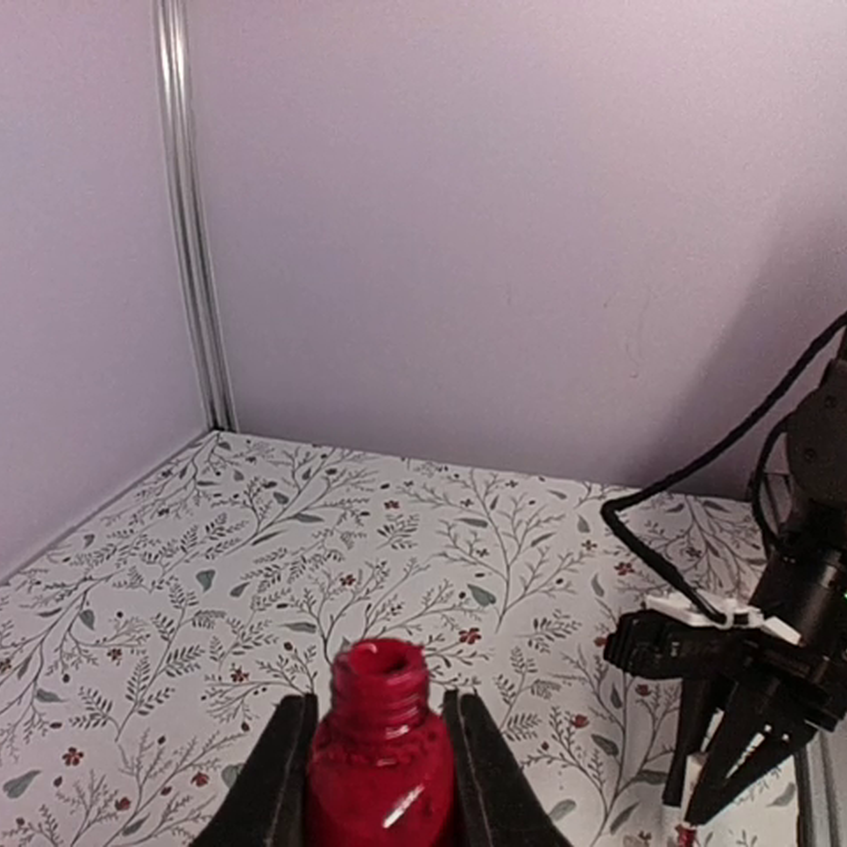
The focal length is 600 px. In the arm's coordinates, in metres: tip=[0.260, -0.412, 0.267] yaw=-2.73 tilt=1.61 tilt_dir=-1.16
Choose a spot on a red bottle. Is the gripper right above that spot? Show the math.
Red bottle: pixel (380, 763)
Going straight down, the gripper lands: below the picture
Error right in the picture ≈ 0.001 m
Error up in the picture ≈ -0.022 m (as if seen from straight overhead; perspective puts the point's pixel above the landing spot)
Picture right, in the arm's axes = (cos(yaw), sin(yaw)) = (cos(-2.73), sin(-2.73)) = (-0.916, -0.400)
Picture up, in the arm's axes = (-sin(yaw), cos(yaw)) = (0.400, -0.916)
Move = error right × picture right + error up × picture up = 0.001 × (-0.916, -0.400) + (-0.022) × (0.400, -0.916) = (-0.010, 0.020) m
Target = tip + move = (0.260, -0.412) + (-0.010, 0.020) = (0.250, -0.392) m
Distance to move = √((-0.010)² + 0.020²) = 0.022 m
Lined up (within 0.02 m)? 0.022 ≥ 0.02, so no
